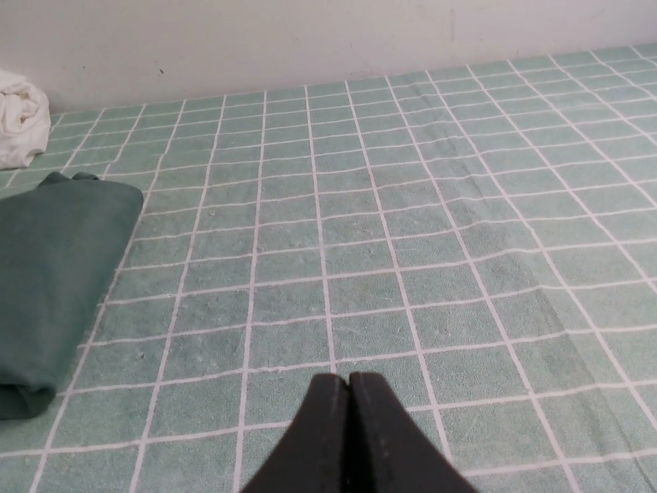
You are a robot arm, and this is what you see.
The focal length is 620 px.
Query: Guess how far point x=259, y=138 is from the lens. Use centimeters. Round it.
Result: about 63 cm
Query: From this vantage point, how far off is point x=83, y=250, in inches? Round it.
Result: about 16 in
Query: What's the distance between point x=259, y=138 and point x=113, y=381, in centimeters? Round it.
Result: about 34 cm
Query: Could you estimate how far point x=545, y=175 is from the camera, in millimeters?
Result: about 510 mm
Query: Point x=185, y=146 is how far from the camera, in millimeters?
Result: about 628 mm
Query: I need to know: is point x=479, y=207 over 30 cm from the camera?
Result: yes
